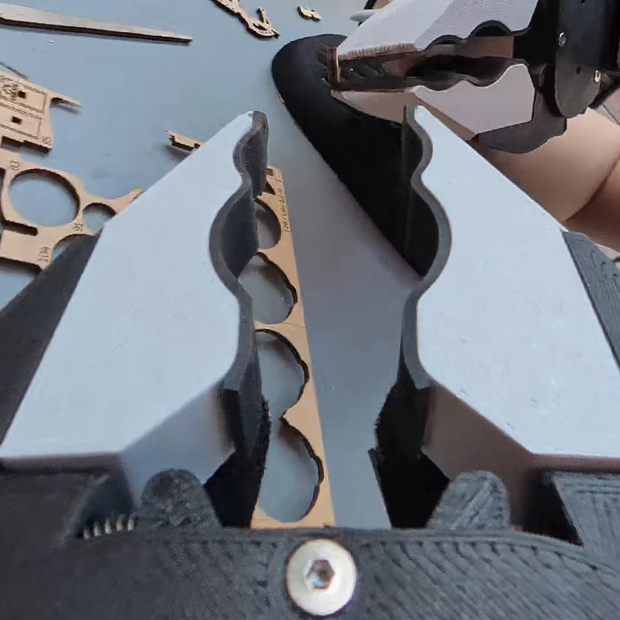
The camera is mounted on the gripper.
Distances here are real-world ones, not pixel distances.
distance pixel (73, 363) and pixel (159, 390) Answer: Around 1.2 centimetres.
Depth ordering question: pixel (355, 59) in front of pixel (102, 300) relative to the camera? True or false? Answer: false
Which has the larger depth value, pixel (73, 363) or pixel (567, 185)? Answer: Pixel (567, 185).
